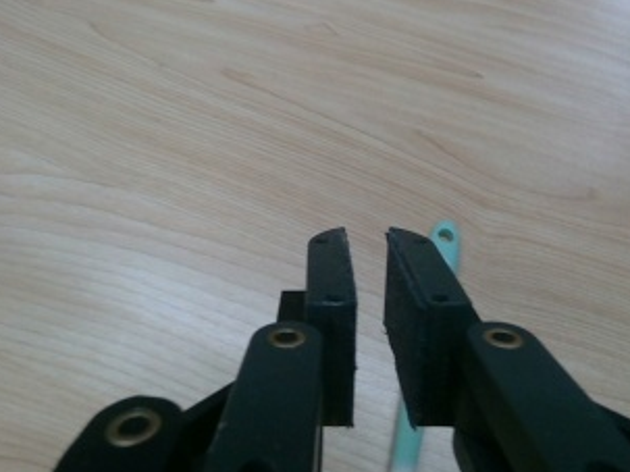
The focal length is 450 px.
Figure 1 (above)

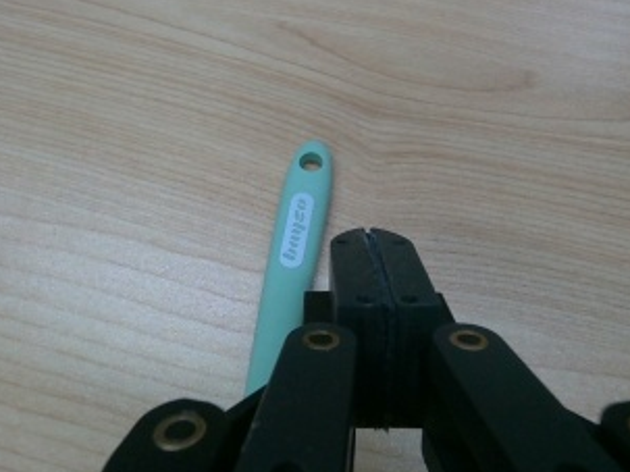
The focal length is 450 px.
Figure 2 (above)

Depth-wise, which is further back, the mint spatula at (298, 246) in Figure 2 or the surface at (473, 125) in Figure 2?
The surface at (473, 125) in Figure 2.

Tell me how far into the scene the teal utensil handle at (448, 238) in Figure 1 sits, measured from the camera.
About 21.4 centimeters.

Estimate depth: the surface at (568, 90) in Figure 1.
About 26.4 centimeters.

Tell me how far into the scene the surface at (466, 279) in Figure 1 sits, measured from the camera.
About 20.6 centimeters.

